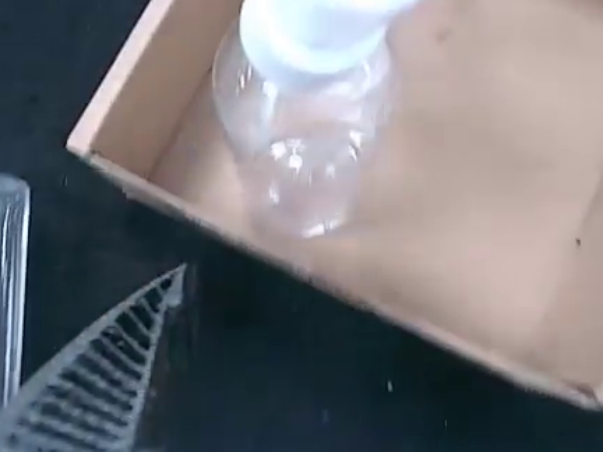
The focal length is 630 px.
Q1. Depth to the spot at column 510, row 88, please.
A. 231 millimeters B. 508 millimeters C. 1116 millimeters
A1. A

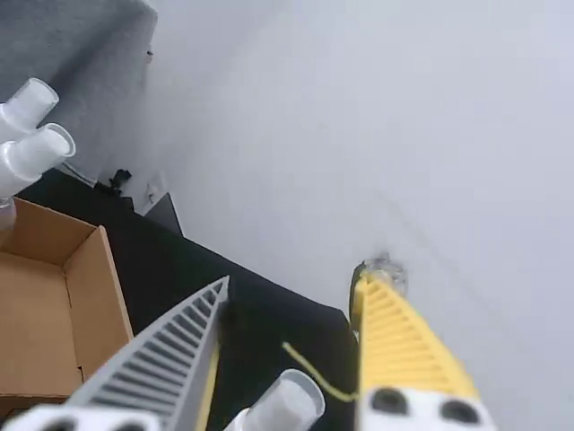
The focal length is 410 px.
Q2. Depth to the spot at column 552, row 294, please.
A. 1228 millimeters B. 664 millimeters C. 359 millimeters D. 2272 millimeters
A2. B

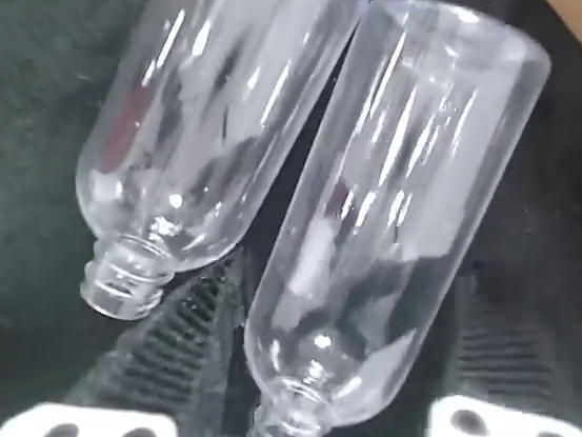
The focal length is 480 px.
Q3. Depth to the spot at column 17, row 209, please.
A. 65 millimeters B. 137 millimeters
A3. B

